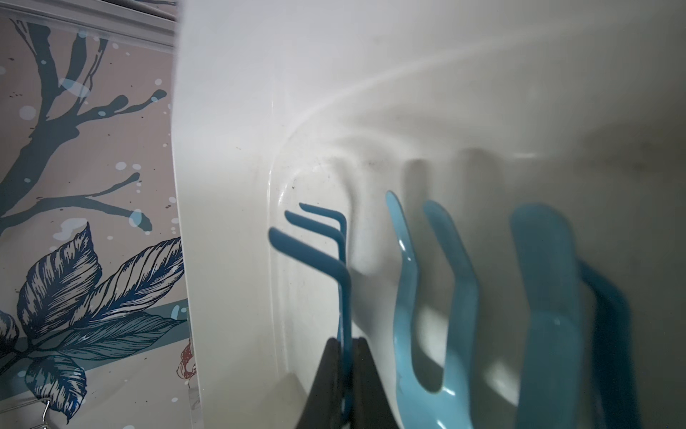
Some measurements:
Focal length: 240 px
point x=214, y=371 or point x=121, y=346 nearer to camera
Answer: Point x=214, y=371
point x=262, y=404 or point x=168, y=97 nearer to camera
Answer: Point x=262, y=404
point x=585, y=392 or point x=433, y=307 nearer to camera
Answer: Point x=585, y=392
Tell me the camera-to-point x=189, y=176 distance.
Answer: 16.8cm
